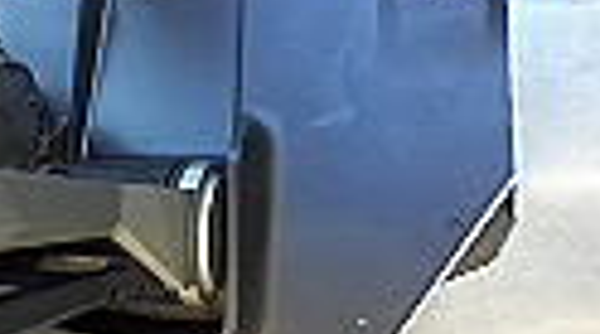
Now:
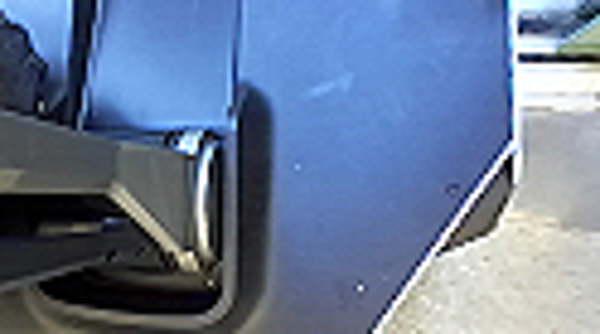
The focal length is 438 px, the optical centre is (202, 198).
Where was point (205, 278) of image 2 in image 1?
[208, 307]
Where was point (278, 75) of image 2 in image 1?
[280, 107]
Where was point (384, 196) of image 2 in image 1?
[386, 229]
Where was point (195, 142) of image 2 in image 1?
[199, 177]
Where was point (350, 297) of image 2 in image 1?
[351, 331]
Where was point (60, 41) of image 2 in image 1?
[64, 67]
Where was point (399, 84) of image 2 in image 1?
[400, 118]
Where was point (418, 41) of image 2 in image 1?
[419, 75]
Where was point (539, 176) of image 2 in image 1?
[542, 200]
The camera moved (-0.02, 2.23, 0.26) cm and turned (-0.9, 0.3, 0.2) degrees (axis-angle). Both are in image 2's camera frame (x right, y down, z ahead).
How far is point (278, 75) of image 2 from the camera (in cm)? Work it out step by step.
Match in image 1: (280, 107)
Lens distortion: small
Corrected for the turn = (280, 107) rotated by (0.9, -0.3, -0.2) degrees = (278, 100)
Parallax in y = 100 − 75 = 25 px
Pixels from centre = 100 − 198 = -98 px
Depth = (focal length × move down − pixels from centre × move ahead) ÷ parallax = (438 × 2.23 − (-98) × 0.26) ÷ 25 = (976.74 − (-25.48)) ÷ 25 = 1002.22 ÷ 25 = 40.1 cm
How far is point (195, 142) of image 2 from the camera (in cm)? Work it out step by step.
Match in image 1: (199, 177)
Lens distortion: small
Corrected for the turn = (199, 177) rotated by (0.9, -0.3, -0.2) degrees = (197, 170)
Parallax in y = 170 − 142 = 28 px
Pixels from centre = 170 − 198 = -28 px
Depth = (focal length × move down − pixels from centre × move ahead) ÷ parallax = (438 × 2.23 − (-28) × 0.26) ÷ 28 = (976.74 − (-7.28)) ÷ 28 = 984.02 ÷ 28 = 35.1 cm
